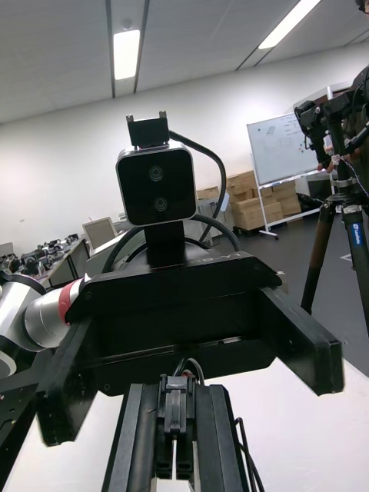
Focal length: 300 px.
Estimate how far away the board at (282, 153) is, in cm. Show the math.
Physical size ≈ 82.7 cm
Opposite edges: (273, 118), (289, 176)
Size in the image = √((289 - 273)² + (176 - 118)²) = 60 px
Distance from the camera = focal length · physical size / size in the image = 300 · 82.7 / 60 = 413.5 cm
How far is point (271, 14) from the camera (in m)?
3.48
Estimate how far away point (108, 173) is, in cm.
466.3
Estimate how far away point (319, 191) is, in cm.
505.5
